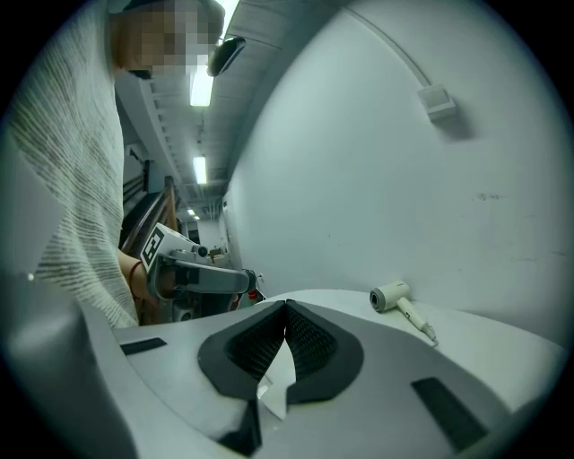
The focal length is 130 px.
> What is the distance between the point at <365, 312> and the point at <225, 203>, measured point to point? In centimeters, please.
349.9
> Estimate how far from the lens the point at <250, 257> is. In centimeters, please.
192.5
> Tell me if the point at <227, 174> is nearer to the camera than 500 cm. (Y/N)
Y.
